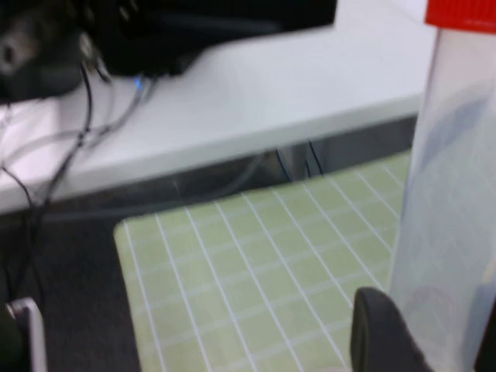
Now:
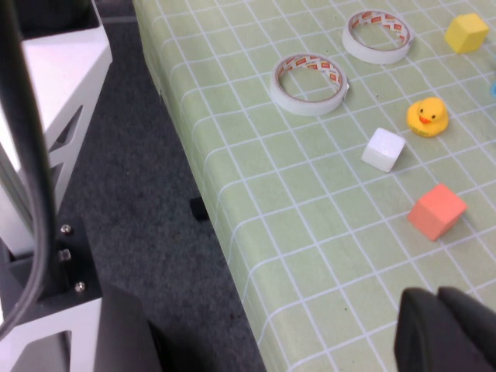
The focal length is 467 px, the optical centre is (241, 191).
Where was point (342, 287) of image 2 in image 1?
out of view
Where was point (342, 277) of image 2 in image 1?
out of view
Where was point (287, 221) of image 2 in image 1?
out of view
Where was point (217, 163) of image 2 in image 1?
out of view
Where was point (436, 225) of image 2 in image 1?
out of view
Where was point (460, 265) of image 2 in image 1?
out of view
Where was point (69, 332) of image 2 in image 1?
out of view
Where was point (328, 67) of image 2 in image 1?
out of view
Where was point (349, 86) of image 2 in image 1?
out of view
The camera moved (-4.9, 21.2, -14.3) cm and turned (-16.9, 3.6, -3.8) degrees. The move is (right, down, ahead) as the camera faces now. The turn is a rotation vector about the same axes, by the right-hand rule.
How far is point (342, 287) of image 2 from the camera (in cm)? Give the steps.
Same point in image 1: out of view, so can't triangulate
Estimated depth: about 45.2 cm
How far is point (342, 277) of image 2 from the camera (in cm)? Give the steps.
Same point in image 1: out of view, so can't triangulate
Estimated depth: about 45.7 cm
